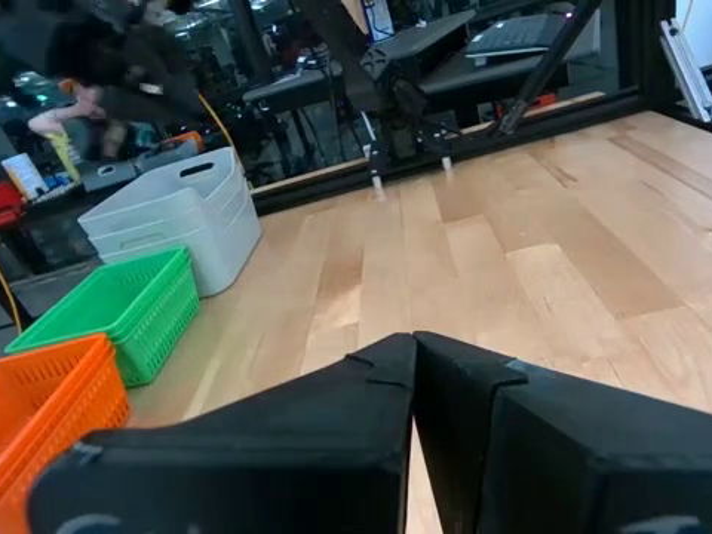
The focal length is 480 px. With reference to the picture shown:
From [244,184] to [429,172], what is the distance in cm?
27.0

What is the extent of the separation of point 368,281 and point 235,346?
143 millimetres

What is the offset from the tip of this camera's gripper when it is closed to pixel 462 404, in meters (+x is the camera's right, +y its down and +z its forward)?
(0.002, 0.000, -0.039)

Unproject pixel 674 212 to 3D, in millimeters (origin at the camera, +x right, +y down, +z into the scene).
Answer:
(283, -48, 415)

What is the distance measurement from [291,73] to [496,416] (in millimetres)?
1151

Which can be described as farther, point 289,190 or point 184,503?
point 289,190

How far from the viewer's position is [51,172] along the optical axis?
5.994 ft

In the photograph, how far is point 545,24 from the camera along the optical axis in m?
0.95

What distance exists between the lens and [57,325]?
1.531ft

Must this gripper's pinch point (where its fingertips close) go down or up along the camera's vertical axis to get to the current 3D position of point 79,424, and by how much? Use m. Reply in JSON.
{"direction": "down", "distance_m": 0.093}

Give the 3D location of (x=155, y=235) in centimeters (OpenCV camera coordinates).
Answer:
(-22.9, -3.6, 55.2)

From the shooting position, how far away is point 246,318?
49.8cm

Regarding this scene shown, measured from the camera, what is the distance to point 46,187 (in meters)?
1.79

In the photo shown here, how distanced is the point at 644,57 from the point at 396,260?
455 mm

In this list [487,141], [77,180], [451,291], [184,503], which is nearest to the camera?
[184,503]

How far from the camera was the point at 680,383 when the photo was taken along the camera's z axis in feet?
0.87

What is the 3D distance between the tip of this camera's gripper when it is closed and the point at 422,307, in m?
0.31

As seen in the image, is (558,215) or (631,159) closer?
(558,215)

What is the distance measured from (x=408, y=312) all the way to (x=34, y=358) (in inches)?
12.50

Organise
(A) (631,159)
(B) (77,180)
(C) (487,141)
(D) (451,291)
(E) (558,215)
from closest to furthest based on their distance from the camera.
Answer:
1. (D) (451,291)
2. (E) (558,215)
3. (A) (631,159)
4. (C) (487,141)
5. (B) (77,180)

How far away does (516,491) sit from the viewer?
0.157ft

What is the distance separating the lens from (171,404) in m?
0.41

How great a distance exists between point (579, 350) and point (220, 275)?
40.5 centimetres

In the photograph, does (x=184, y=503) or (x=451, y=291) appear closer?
(x=184, y=503)

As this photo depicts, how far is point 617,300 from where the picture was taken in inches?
13.42

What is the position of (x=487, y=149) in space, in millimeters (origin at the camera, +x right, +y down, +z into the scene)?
(195, -175, 707)

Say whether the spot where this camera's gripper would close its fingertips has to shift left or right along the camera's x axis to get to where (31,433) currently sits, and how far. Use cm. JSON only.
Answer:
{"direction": "left", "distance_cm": 21.7}
